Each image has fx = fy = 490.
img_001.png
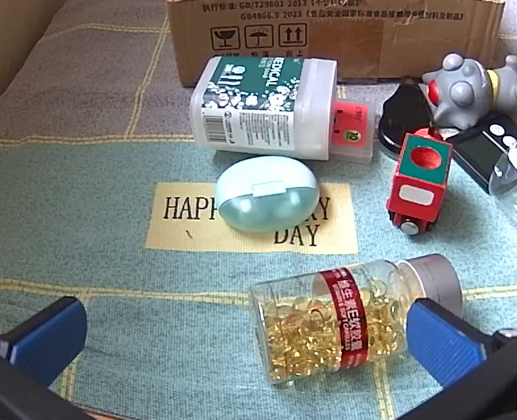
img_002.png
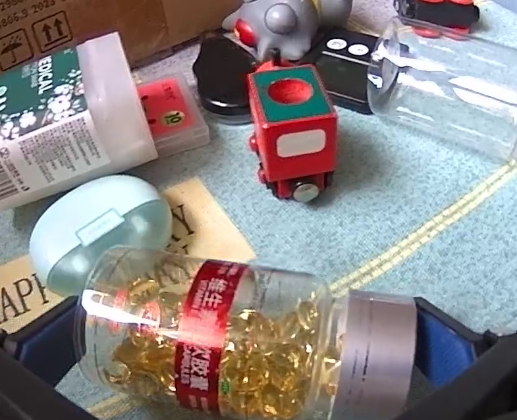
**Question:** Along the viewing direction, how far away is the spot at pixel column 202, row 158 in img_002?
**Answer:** I'd say 9.0 in.

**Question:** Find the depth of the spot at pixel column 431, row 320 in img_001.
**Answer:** Maybe 4.8 in.

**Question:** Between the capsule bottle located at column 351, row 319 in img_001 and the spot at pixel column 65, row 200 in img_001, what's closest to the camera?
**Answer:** The capsule bottle located at column 351, row 319 in img_001 sits closer.

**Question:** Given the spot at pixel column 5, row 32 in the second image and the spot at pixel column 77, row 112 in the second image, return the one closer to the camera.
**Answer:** The closer one is the spot at pixel column 77, row 112 in the second image.

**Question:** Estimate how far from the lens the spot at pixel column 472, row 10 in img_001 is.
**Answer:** 12.4 in from the camera.

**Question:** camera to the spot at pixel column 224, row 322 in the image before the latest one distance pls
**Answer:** That's 9.5 in.

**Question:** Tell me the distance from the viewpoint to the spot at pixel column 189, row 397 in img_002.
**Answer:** I'd say 4.7 in.

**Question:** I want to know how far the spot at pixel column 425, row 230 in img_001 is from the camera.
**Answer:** Around 10.9 in.

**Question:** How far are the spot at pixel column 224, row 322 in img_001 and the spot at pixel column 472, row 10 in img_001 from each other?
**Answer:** Somewhere around 10.9 in.

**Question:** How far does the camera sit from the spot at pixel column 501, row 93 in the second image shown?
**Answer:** Somewhere near 7.3 in.

